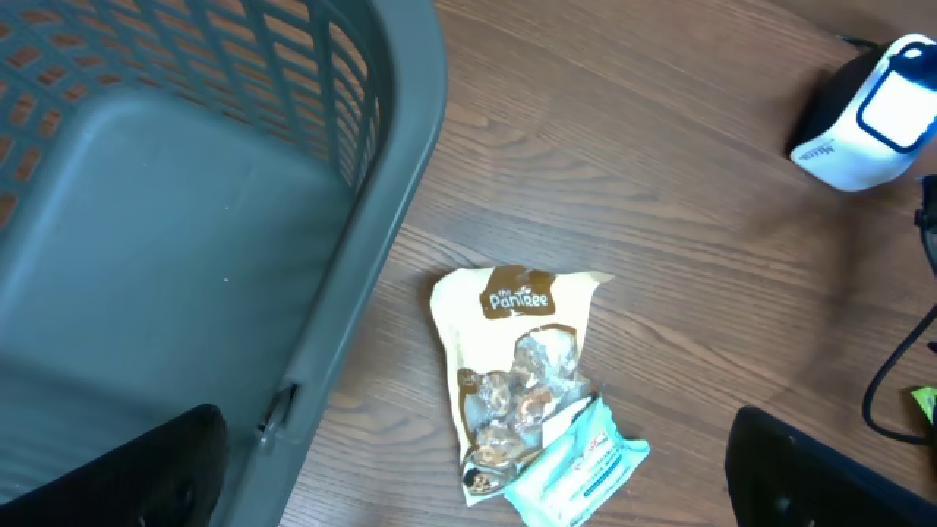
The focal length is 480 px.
end effector line-up move for the teal packet seen at x=583, y=467:
Right 9.8cm, down 26.7cm.
camera depth of the grey basket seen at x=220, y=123:
38.7cm.
lateral move to align with the beige snack pouch:
Right 3.2cm.
